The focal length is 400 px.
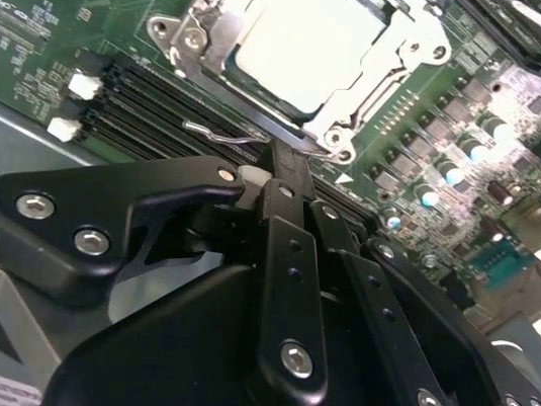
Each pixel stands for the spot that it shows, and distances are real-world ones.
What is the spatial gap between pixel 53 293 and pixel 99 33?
11.7 cm

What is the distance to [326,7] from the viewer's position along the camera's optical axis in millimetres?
141

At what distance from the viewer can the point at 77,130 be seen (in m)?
0.15

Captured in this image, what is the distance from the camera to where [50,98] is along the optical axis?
0.16 meters

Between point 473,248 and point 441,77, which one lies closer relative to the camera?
point 441,77

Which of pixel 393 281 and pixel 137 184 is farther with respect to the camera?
pixel 393 281

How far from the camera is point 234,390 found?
0.205 ft

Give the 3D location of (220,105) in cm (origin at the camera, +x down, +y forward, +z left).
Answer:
(-4.1, 16.6, 2.1)

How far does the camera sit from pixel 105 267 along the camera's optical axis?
6.8 cm

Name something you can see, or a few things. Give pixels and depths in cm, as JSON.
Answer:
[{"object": "cpu", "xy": [311, 41], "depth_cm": 14.7}, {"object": "green motherboard", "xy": [41, 24], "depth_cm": 14.4}]

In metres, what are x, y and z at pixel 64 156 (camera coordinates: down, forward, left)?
(-0.020, 0.165, 0.088)

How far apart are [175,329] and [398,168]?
141mm

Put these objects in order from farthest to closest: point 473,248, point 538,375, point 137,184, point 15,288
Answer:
point 473,248, point 538,375, point 137,184, point 15,288

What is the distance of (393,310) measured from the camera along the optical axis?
0.09m

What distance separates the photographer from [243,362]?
66mm

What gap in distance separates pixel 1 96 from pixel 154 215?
117 mm

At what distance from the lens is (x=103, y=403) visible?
5.2cm

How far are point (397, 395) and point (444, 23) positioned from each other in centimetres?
14.2
